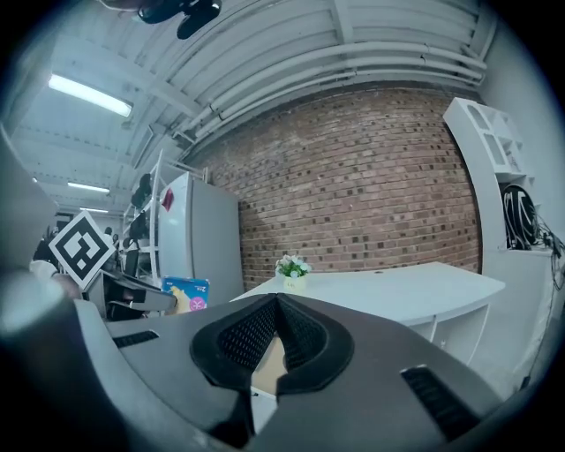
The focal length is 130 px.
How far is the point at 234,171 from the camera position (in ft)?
4.365

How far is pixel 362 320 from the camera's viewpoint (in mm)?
60

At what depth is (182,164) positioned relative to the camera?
1.149m

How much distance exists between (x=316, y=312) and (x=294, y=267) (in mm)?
618

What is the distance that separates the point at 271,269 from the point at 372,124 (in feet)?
4.992

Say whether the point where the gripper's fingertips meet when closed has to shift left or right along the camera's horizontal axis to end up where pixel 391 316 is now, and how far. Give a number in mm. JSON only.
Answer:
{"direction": "right", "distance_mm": 352}

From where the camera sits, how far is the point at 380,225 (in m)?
0.814

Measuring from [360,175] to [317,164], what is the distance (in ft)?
1.137

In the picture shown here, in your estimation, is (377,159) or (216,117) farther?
(216,117)

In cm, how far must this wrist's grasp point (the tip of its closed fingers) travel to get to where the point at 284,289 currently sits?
65.1

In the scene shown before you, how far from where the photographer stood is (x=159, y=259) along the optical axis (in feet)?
2.847

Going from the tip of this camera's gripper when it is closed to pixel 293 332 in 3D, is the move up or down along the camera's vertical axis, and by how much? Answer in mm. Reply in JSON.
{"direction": "down", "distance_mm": 21}

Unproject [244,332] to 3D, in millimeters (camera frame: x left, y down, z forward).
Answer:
(22, 63, 65)

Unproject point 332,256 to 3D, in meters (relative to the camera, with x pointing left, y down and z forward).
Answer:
(-0.370, 0.221, 0.932)

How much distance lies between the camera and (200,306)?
19.9 centimetres

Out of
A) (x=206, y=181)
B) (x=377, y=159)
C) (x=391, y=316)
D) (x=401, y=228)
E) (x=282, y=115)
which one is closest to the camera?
(x=391, y=316)

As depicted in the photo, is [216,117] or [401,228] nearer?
[401,228]

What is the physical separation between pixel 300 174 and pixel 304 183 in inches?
3.38

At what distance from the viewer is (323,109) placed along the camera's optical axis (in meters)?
0.988

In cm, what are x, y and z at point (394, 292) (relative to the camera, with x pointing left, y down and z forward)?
(-48.2, 28.4, 43.7)

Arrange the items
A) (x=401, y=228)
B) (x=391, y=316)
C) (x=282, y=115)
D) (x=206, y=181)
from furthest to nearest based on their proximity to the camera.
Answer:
(x=206, y=181), (x=282, y=115), (x=401, y=228), (x=391, y=316)

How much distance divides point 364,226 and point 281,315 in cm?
96.3

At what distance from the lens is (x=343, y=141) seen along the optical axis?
0.922 metres

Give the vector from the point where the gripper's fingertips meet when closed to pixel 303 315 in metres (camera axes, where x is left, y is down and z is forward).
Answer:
(-0.020, 0.002, -0.034)

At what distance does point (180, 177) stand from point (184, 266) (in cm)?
59.3

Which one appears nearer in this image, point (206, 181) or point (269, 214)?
point (269, 214)

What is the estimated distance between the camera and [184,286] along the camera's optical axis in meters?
0.196
